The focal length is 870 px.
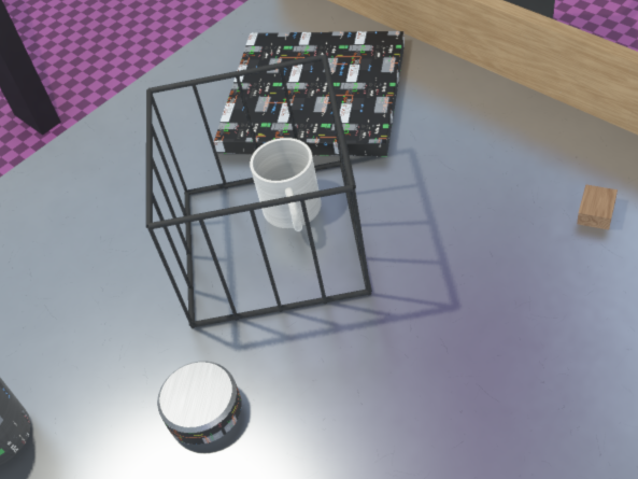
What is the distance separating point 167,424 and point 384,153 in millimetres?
459

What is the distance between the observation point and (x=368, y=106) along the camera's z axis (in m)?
1.18

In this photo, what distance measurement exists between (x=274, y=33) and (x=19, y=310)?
1.825 feet

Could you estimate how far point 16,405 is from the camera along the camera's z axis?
3.039 feet

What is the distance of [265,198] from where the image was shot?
106.5cm

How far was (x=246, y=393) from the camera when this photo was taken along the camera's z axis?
37.34 inches

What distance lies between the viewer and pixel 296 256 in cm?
106.2

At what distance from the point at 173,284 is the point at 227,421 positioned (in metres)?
0.16

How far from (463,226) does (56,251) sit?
1.697ft

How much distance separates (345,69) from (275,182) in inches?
11.28

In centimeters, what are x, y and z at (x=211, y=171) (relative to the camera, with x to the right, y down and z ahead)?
(-14.5, -9.2, 117.8)

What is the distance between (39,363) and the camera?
3.322 ft

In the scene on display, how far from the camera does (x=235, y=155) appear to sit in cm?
119.2

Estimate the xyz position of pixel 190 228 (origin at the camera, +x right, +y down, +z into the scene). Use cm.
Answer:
(-16.3, -1.4, 110.9)

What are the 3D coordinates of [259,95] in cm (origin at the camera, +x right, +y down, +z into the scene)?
(-8.3, -20.3, 123.0)

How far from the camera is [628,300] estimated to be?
957 millimetres

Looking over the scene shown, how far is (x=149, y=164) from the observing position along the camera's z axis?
3.063 feet
